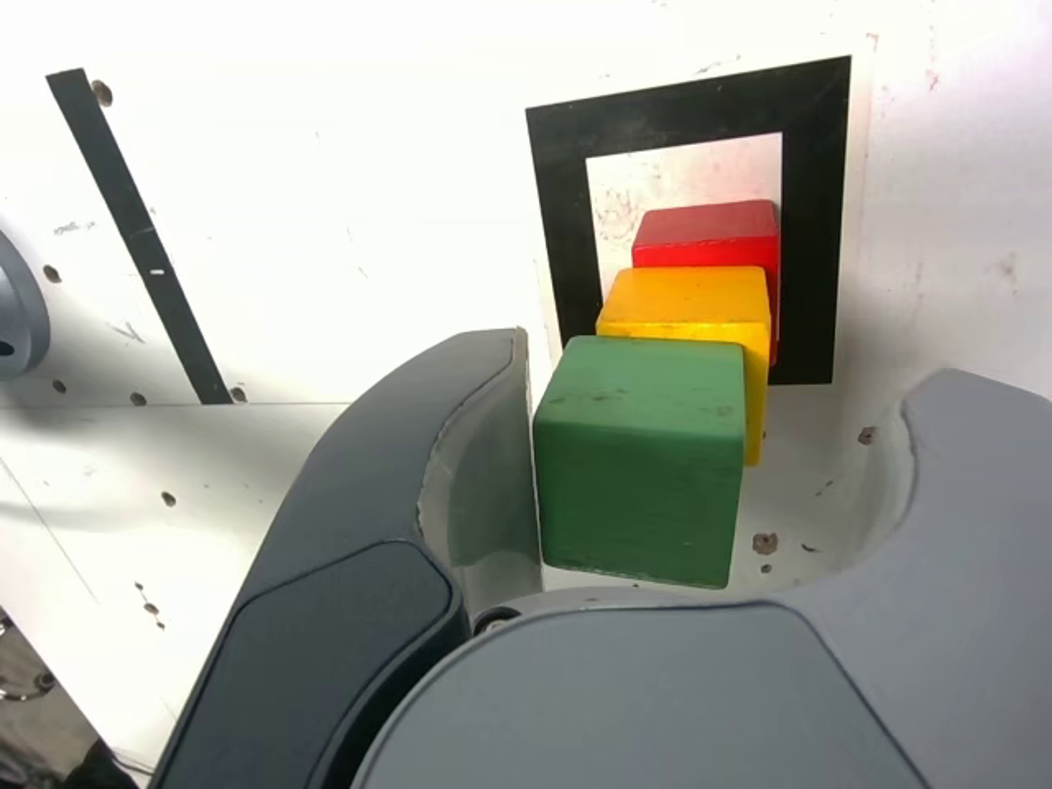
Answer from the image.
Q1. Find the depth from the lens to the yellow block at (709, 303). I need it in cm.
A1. 16 centimeters

